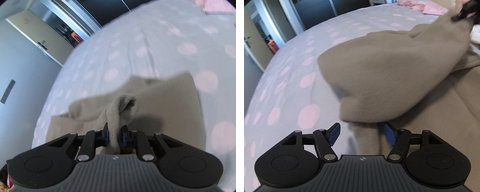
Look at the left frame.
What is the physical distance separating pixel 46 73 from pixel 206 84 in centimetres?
218.3

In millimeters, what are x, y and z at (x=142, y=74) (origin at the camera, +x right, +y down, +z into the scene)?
(87, -84, 361)

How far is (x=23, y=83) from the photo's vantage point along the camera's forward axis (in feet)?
4.390

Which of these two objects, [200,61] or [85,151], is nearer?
[85,151]

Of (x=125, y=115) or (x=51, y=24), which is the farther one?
(x=51, y=24)

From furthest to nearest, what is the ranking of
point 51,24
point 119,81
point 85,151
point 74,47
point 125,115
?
point 51,24 > point 74,47 > point 119,81 > point 125,115 > point 85,151

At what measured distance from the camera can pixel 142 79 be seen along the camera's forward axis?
0.806ft

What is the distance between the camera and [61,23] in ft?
10.777

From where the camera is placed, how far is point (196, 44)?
10.85 inches

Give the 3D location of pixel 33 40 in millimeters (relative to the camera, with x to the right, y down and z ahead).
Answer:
(-1511, -1077, 1383)

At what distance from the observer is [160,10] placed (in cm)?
57.2

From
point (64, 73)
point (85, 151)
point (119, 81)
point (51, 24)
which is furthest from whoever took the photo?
point (51, 24)

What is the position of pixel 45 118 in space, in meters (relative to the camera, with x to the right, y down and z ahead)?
(-0.558, 0.149, 0.741)

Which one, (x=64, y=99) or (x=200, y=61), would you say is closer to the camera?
(x=200, y=61)

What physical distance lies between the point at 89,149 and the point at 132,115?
0.076m

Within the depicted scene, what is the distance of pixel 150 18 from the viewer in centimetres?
56.7

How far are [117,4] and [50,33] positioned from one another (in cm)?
154.6

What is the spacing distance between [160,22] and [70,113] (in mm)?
638

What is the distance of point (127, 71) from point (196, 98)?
29.3cm

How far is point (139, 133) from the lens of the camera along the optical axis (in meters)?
0.095

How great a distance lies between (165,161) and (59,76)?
123.8 centimetres

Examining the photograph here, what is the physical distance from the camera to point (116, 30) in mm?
768

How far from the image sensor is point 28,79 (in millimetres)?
1427
